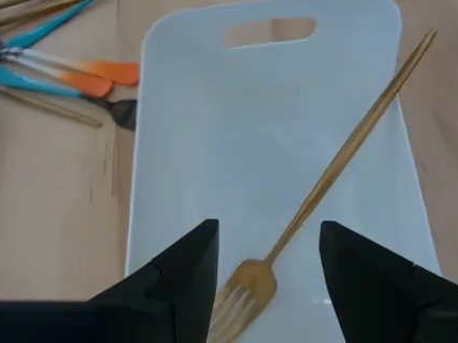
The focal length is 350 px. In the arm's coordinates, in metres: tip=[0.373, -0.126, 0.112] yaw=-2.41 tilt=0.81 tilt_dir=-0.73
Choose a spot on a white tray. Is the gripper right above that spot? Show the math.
White tray: at (219, 124)
Spot straight below the gripper: (281, 293)
Gap right in the picture ≈ -0.041 m
Gap up in the picture ≈ 0.122 m
Picture right, in the arm's axes = (cos(yaw), sin(yaw)) = (cos(-2.41), sin(-2.41)) = (-0.744, -0.668)
Picture up, in the arm's axes = (-sin(yaw), cos(yaw)) = (0.668, -0.744)
Move = gap right × picture right + gap up × picture up = -0.041 × (-0.744, -0.668) + 0.122 × (0.668, -0.744) = (0.112, -0.063) m
Goal = tip + move = (0.373, -0.126) + (0.112, -0.063) = (0.485, -0.189) m
Distance to move = √(0.112² + (-0.063)²) = 0.129 m
Lined up (within 0.02 m)? 0.129 ≥ 0.02, so no
